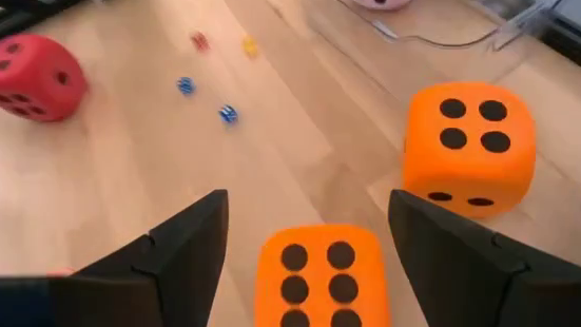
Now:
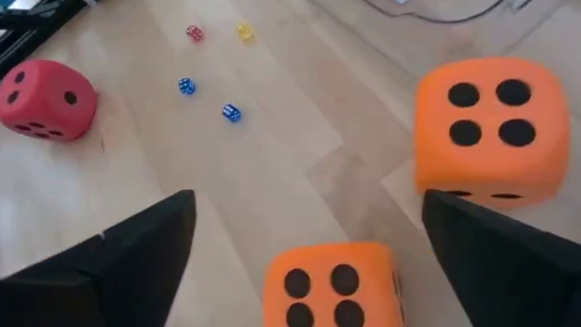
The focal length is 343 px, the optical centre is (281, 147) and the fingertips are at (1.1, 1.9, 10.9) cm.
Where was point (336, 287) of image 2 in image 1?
[332, 262]
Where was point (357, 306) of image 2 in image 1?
[352, 279]
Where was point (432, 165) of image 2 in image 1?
[424, 162]
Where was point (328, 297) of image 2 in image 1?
[324, 271]
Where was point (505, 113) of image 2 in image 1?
[486, 125]
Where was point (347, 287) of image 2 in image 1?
[343, 262]
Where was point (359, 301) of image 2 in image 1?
[353, 274]
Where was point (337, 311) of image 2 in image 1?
[332, 283]
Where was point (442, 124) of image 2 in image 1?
[434, 130]
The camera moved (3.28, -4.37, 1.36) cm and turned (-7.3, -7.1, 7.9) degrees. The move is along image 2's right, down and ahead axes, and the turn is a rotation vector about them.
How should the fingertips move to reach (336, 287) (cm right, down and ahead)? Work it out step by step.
Same point in image 1: (332, 262)
Lens distortion: small
Without the rotation = (332, 262) rotated by (7.3, 7.1, -7.9) degrees = (386, 207)
Shift in y = 207 - 287 = -80 px
Pixels from centre = 207 - 147 = 60 px
Depth = (focal length * move down - pixels from centre * move ahead) / shift = (343 * (-4.37) - 60 * 1.36) / (-80) = (-1498.91 - 81.6) / (-80) = -1580.51 / (-80) = 19.8 cm
Right of the camera = (x - centre x) * depth / focal length = (336 - 281) * 19.8 / 343 = 3.2 cm
Down from the camera = (y - centre y) * depth / focal length = (287 - 147) * 19.8 / 343 = 8.1 cm
From the fingertips = (right, down, depth) - fingertips = (3.2, 8.1, 19.8) - (1.1, 1.9, 10.9) = (2.1, 6.2, 8.9) cm
Between the fingers? no
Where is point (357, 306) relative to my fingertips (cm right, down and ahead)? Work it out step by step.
Same point in image 1: (352, 279)
Lens distortion: small
Without the rotation = (352, 279) rotated by (7.3, 7.1, -7.9) degrees = (409, 221)
Shift in y = 221 - 306 = -85 px
Pixels from centre = 221 - 147 = 74 px
Depth = (focal length * move down - pixels from centre * move ahead) / shift = (343 * (-4.37) - 74 * 1.36) / (-85) = (-1498.91 - 100.64) / (-85) = -1599.55 / (-85) = 18.8 cm
Right of the camera = (x - centre x) * depth / focal length = (357 - 281) * 18.8 / 343 = 4.2 cm
Down from the camera = (y - centre y) * depth / focal length = (306 - 147) * 18.8 / 343 = 8.7 cm
From the fingertips = (right, down, depth) - fingertips = (4.2, 8.7, 18.8) - (1.1, 1.9, 10.9) = (3.1, 6.8, 7.9) cm
Between the fingers? no
